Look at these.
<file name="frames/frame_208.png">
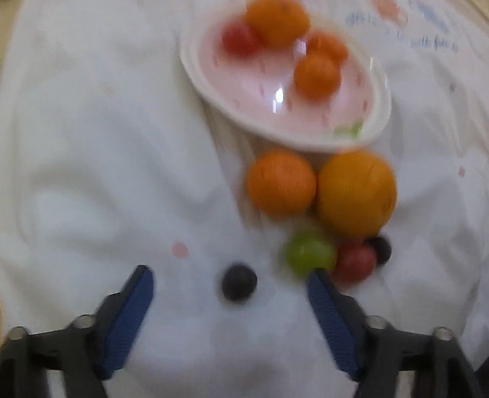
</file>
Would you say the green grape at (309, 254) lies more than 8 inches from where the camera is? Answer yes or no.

no

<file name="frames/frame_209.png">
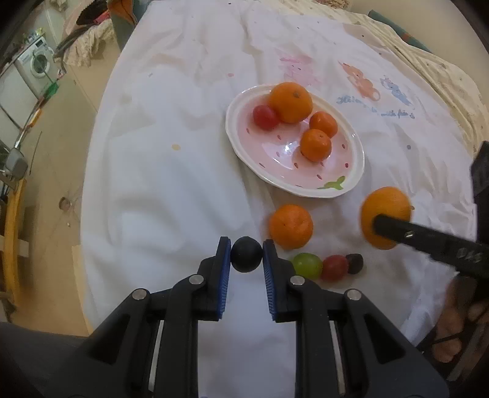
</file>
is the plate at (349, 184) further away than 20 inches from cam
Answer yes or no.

no

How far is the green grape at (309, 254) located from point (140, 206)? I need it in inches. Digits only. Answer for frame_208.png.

4.3

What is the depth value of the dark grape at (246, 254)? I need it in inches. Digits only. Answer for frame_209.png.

4.4

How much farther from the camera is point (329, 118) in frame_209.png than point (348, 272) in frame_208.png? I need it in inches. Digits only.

3.2

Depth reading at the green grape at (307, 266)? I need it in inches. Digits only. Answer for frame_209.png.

6.4

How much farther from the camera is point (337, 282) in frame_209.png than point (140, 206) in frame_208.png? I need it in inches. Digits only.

1.0

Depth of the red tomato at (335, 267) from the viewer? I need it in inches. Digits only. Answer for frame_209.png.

6.4

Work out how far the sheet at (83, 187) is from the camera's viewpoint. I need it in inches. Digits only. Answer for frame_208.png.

5.4

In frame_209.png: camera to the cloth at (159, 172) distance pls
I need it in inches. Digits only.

7.0

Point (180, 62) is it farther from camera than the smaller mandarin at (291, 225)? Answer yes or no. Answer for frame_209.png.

yes

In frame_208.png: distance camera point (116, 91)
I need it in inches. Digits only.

6.3

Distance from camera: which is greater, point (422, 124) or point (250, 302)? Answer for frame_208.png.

point (422, 124)

